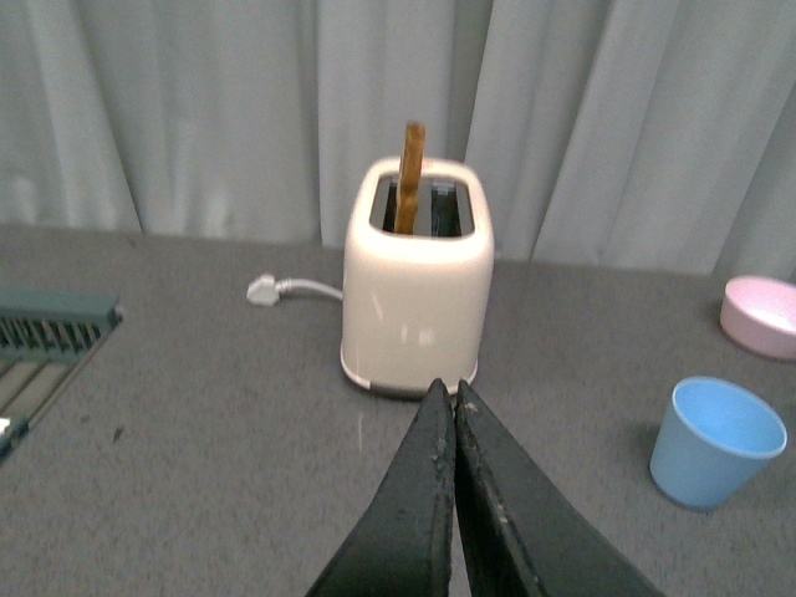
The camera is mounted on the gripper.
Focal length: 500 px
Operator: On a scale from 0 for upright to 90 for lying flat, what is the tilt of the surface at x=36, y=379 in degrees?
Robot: approx. 81 deg
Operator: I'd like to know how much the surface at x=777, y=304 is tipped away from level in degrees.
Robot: approx. 48 deg
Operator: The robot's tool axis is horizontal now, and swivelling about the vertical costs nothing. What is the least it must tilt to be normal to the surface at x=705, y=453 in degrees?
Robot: approx. 10 deg
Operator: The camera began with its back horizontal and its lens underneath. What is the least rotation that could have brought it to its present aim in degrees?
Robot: approx. 56 deg
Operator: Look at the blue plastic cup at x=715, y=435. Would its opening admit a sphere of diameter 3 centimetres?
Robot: yes
